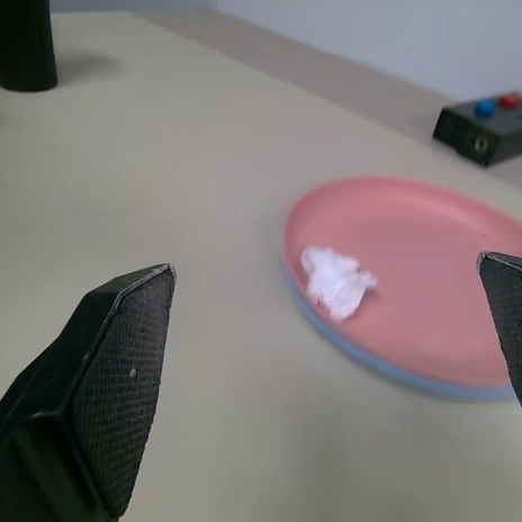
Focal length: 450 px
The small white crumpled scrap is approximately 5.2 centimeters in width.
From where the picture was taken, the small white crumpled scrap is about 28.3 centimeters away.
